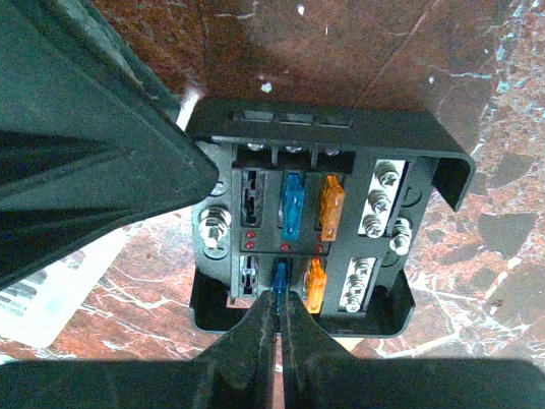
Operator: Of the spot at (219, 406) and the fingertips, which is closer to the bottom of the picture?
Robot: The spot at (219, 406).
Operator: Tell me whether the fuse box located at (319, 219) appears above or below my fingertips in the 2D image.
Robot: Above.
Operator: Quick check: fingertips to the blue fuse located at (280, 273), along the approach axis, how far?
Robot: 0.006m.
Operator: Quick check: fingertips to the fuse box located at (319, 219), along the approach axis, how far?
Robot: 0.011m.
